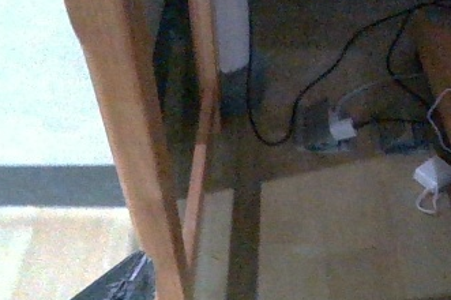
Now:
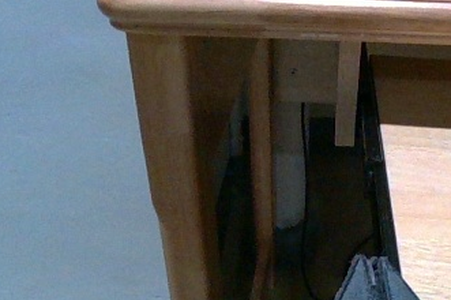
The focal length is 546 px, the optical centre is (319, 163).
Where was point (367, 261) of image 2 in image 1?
on the gripper
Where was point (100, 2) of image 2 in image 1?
out of view
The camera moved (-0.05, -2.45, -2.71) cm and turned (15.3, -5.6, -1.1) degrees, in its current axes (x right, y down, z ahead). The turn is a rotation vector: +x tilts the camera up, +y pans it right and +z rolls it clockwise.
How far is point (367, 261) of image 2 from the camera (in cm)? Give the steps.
In image 1: it moves with the camera, so can't triangulate
Depth ≈ 9.7 cm
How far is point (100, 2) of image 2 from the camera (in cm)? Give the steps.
In image 1: out of view, so can't triangulate
Depth ≈ 31.4 cm
